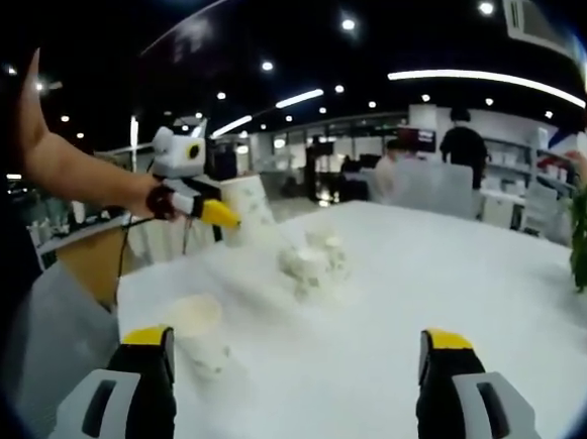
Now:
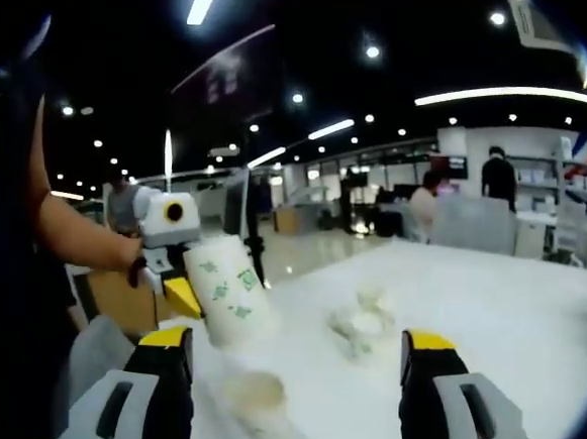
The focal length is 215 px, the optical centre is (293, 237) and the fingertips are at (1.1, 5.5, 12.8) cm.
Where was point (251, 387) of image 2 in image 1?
[193, 311]
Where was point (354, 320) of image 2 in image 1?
[299, 253]
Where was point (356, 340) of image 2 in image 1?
[303, 275]
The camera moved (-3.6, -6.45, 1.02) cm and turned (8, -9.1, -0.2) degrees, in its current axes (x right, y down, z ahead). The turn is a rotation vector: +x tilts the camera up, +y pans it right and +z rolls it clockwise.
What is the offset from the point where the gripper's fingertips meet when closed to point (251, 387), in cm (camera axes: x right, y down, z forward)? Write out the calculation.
Same point in image 1: (193, 311)
Lens distortion: too large to triangulate
Depth ≈ 20.6 cm
Right of the camera ≈ -5.0 cm
Down from the camera ≈ 17.8 cm
Offset = (right, down, depth) − fingertips = (-5.0, 17.8, 20.6) − (1.1, 5.5, 12.8) = (-6.1, 12.3, 7.8) cm
If I closed now, would that point be between the fingertips? no
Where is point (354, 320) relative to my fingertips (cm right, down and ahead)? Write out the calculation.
Same point in image 1: (299, 253)
Lens distortion: too large to triangulate
Depth ≈ 33.4 cm
Right of the camera ≈ 10.3 cm
Down from the camera ≈ 14.1 cm
Offset = (right, down, depth) − fingertips = (10.3, 14.1, 33.4) − (1.1, 5.5, 12.8) = (9.2, 8.6, 20.6) cm
If I closed now, would that point be between the fingertips? no
